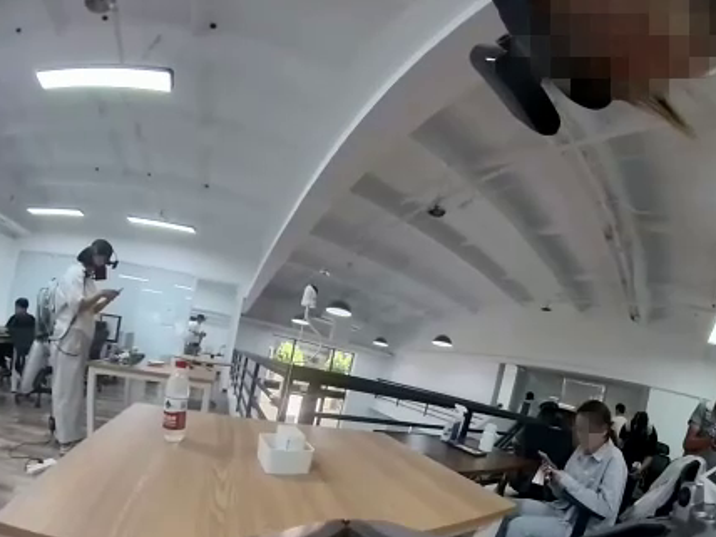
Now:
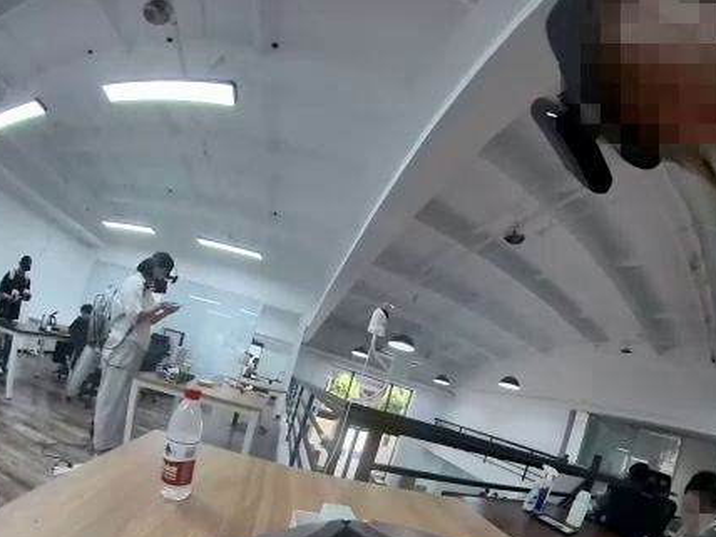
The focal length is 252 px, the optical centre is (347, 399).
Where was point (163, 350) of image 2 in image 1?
[102, 336]
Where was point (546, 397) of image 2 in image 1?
[477, 352]
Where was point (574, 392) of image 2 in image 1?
[503, 347]
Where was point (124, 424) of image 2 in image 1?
[85, 413]
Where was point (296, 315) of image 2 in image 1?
[233, 286]
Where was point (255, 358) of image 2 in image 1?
[201, 334]
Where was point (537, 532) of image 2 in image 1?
[456, 455]
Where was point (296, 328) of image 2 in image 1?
[234, 300]
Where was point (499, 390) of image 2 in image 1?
[434, 348]
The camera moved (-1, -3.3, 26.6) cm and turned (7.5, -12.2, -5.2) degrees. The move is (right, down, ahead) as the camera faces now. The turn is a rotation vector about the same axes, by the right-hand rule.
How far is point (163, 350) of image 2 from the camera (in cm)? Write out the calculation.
In image 1: (102, 336)
Lens distortion: too large to triangulate
Depth by eye ≈ 338.7 cm
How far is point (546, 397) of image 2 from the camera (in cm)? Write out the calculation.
In image 1: (477, 352)
Lens distortion: too large to triangulate
Depth by eye ≈ 477.9 cm
